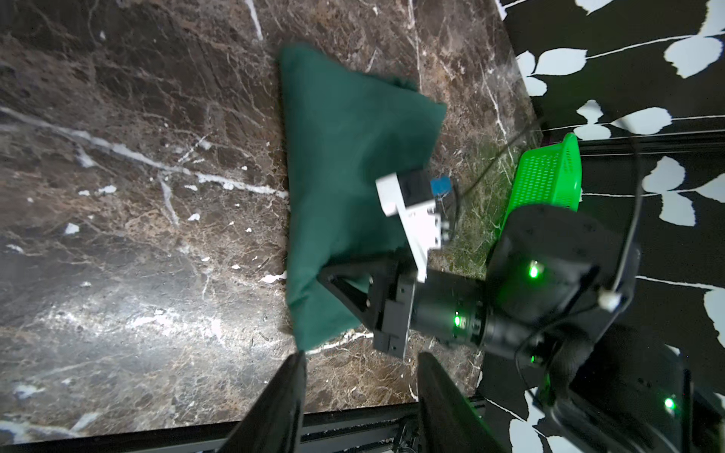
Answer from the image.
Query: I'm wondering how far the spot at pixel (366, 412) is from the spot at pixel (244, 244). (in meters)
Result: 0.308 meters
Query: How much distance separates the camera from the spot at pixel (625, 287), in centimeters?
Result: 13.9 centimeters
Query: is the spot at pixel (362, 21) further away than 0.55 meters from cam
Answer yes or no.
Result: No
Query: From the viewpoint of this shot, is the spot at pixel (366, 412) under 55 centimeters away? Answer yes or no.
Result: Yes
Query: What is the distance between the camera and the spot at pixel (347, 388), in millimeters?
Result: 345 millimeters
